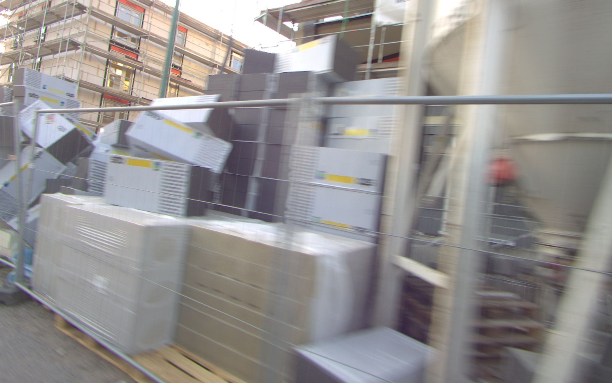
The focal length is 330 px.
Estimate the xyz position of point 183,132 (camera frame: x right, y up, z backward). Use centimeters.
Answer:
(-136, 62, -370)

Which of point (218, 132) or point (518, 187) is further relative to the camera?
point (218, 132)

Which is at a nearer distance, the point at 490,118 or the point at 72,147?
the point at 490,118

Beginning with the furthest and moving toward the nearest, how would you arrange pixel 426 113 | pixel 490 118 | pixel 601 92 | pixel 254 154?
1. pixel 254 154
2. pixel 426 113
3. pixel 490 118
4. pixel 601 92

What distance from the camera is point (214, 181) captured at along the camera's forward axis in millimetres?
3804

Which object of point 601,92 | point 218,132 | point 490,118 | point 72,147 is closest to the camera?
point 601,92

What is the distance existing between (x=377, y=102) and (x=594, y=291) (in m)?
2.36

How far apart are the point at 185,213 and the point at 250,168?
41.8 inches

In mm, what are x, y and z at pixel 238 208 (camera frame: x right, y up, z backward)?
(-847, -207, -4150)

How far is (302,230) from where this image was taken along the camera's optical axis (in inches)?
144

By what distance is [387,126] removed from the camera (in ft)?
11.3

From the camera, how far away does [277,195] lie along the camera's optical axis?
12.9 ft

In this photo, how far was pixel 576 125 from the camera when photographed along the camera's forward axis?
7.25 ft

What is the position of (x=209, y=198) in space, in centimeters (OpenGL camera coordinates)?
(-103, -8, -357)

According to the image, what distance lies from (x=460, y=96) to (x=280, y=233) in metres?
2.22

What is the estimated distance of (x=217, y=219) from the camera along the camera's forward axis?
353 cm

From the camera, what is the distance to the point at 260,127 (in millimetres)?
4035

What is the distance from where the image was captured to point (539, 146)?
2453 mm

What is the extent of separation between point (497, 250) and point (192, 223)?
2505mm

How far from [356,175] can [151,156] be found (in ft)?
7.46

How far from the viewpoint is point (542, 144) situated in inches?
93.9

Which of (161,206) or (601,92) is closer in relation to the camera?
(601,92)

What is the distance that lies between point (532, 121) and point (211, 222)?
8.93 feet
